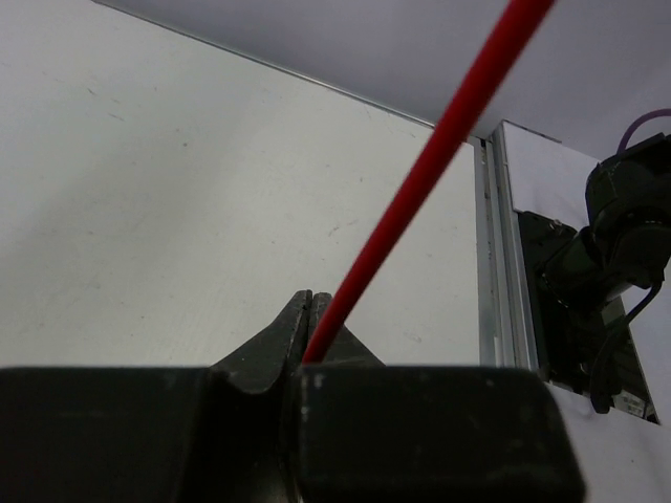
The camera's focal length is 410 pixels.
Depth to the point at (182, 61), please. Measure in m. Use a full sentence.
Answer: Looking through the camera, the point at (182, 61) is about 0.469 m away.
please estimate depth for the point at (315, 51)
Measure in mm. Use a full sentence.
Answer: The z-distance from the camera to the point at (315, 51) is 552 mm.
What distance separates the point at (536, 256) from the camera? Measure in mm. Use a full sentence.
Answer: The point at (536, 256) appears at a camera distance of 417 mm.
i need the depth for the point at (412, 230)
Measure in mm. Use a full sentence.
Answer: The camera sees the point at (412, 230) at a depth of 399 mm.
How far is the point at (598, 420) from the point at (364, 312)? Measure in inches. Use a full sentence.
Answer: The direct distance between the point at (598, 420) and the point at (364, 312) works out to 8.0 in.
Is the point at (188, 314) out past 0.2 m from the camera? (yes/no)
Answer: Yes
